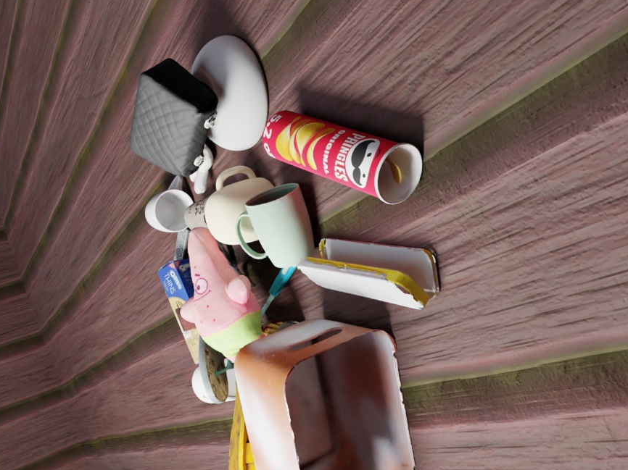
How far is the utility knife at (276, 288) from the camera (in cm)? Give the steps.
Edge pixels: (294, 266), (261, 316)
Physical size across the view ≈ 9.8 cm
Apparent size = sqrt((294 - 261)^2 + (316 - 266)^2) = 60 px
Focal length ≈ 670 px
Depth = focal length * physical size / apparent size = 670 * 9.8 / 60 = 109.4 cm
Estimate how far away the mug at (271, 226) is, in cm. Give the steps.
Edge pixels: (282, 184), (282, 269)
Physical size across the view ≈ 12.3 cm
Apparent size = 269 - 184 = 85 px
Depth = focal length * physical size / apparent size = 670 * 12.3 / 85 = 97.0 cm
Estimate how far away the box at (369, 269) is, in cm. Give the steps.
Edge pixels: (304, 260), (439, 291)
Physical size across the view ≈ 17.9 cm
Apparent size = sqrt((439 - 304)^2 + (291 - 260)^2) = 139 px
Depth = focal length * physical size / apparent size = 670 * 17.9 / 139 = 86.3 cm
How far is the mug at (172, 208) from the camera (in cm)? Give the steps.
Edge pixels: (177, 176), (177, 232)
Physical size across the view ≈ 10.9 cm
Apparent size = 232 - 176 = 56 px
Depth = focal length * physical size / apparent size = 670 * 10.9 / 56 = 130.4 cm
